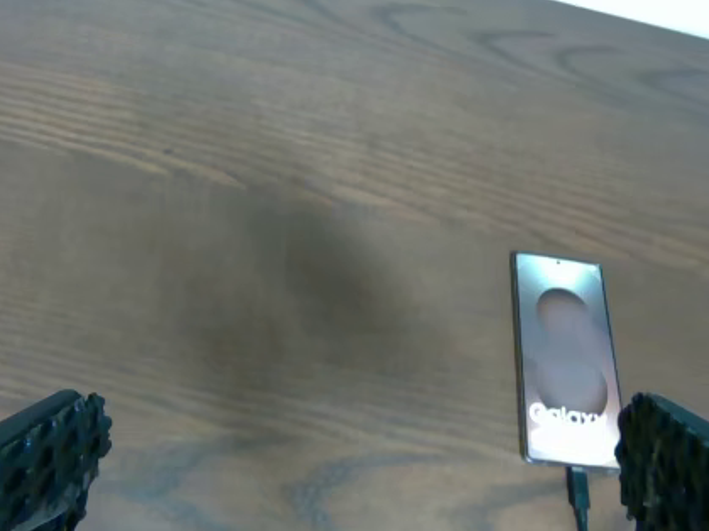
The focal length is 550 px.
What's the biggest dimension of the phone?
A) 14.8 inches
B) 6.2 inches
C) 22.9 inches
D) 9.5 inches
B
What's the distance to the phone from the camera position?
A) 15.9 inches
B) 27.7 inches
A
